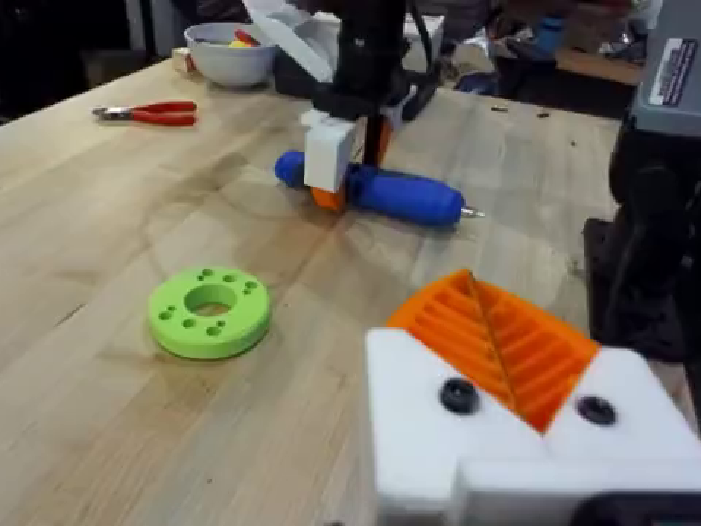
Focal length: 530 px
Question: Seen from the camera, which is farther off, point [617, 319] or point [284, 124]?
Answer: Point [284, 124] is farther.

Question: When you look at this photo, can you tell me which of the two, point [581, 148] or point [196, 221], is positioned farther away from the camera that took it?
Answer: It would be point [581, 148].

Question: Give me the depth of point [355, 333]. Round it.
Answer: Roughly 41 cm from the viewpoint.

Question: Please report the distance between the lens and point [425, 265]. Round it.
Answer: The camera is 49 cm from point [425, 265].

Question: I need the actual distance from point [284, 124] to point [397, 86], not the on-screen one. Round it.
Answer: ~28 cm

